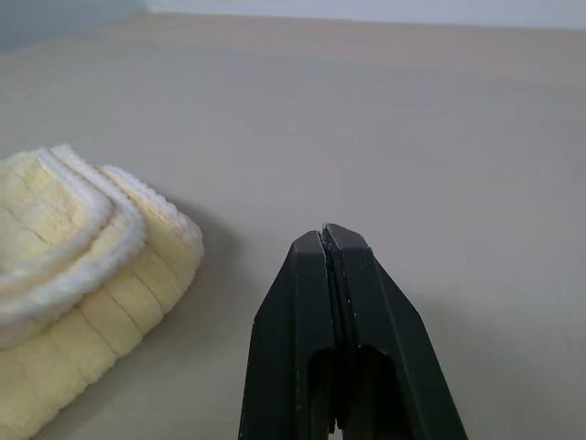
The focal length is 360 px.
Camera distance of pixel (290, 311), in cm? 6.5 centimetres
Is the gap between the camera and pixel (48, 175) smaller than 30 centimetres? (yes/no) Yes
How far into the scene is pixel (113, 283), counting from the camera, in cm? 14.1 centimetres
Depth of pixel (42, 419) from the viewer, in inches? 4.9 inches
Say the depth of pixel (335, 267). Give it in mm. 73 millimetres
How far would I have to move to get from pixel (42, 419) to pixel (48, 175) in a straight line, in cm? 12.5 centimetres
